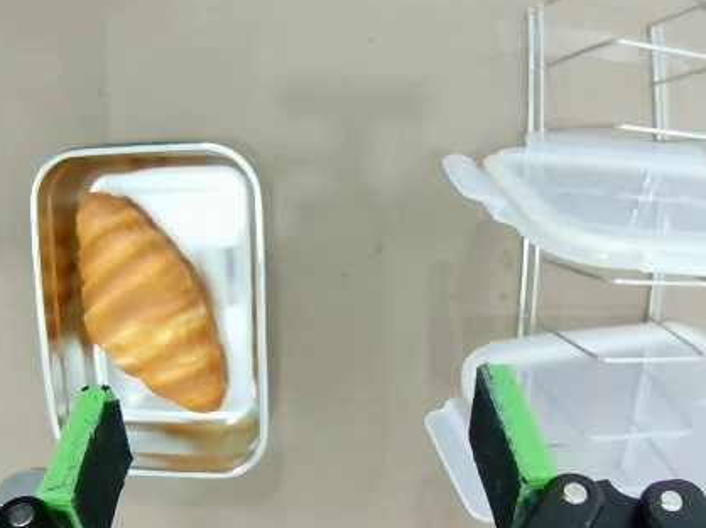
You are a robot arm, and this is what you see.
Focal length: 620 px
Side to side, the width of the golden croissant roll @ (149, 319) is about 0.07 meters.
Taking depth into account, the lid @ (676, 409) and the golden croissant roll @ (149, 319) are 0.30 meters apart.
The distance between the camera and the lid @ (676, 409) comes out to 0.28 meters.
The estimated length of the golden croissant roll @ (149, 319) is 0.12 meters.
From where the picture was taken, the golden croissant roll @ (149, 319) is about 0.33 meters away.
